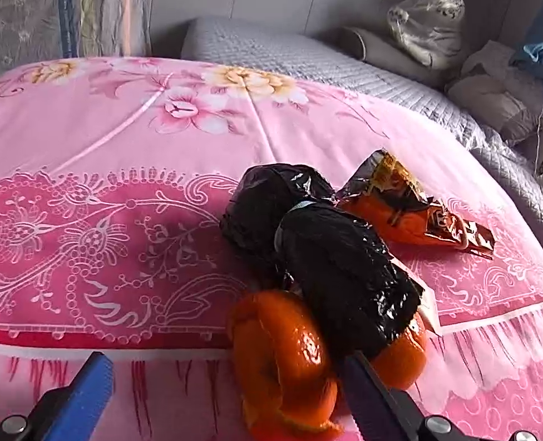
Query: Estimate depth: the spot at 427,193. I need it in mm. Roughly is fine. Leave out the unit.
Result: 308
Query: Tell me which of the spot at 104,155 and the spot at 280,58 sits nearer to the lens.
Result: spot at 104,155
Query: how far away is the spot at 356,16 from the camera in this shot
I need it in mm. Roughly is fine. Leave out the unit.
Result: 1629
Query: Is distance camera to the spot at 411,45 smaller than 1000 millimetres? (yes/no)
Result: no
Query: i need the depth for the spot at 309,99
I need it in mm. Roughly is fine. Leave out the unit.
Result: 407
Query: Work out how far the spot at 386,298 is from the camera's viewpoint. I need it in mm. Roughly is fine. Leave out the unit.
Result: 126
